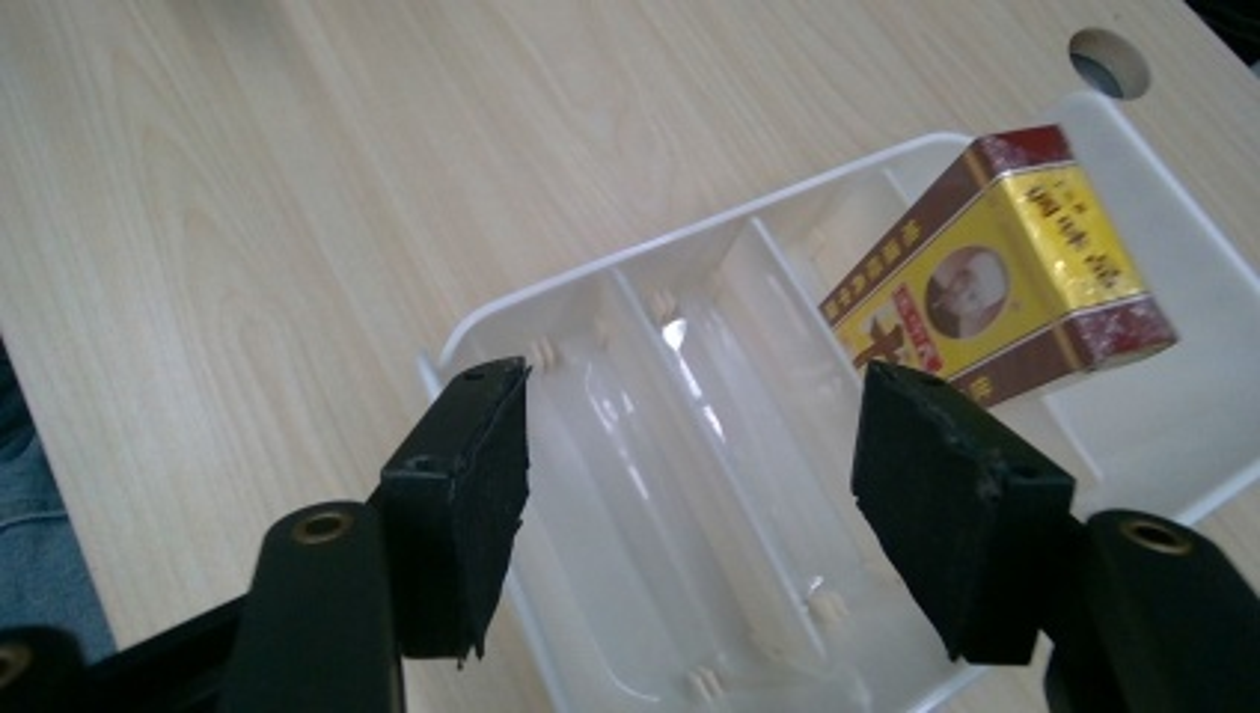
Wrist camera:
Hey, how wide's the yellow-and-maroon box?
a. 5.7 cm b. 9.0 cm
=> a.
